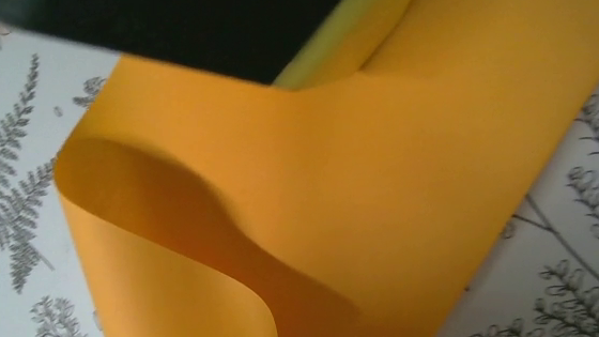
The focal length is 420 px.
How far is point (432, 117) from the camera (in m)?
0.09
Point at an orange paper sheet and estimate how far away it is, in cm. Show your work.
Location: (343, 205)
Edges: (87, 276), (561, 134)
Apparent span = sqrt((561 - 87)**2 + (276 - 134)**2) = 495 px
Real span ~ 11.1 cm
Distance from the camera = focal length * real span / apparent span = 420 * 11.1 / 495 = 9.4 cm
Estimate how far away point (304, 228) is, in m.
0.10
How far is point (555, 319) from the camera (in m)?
0.09
